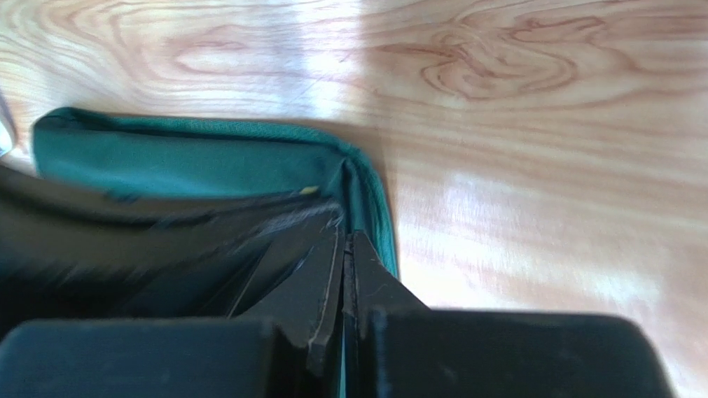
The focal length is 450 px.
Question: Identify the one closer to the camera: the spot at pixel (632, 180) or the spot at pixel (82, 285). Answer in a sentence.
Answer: The spot at pixel (82, 285) is the nearer one.

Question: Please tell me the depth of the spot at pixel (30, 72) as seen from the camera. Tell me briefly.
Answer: Roughly 11.5in.

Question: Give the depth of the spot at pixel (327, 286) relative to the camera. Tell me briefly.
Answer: Somewhere near 3.7in.

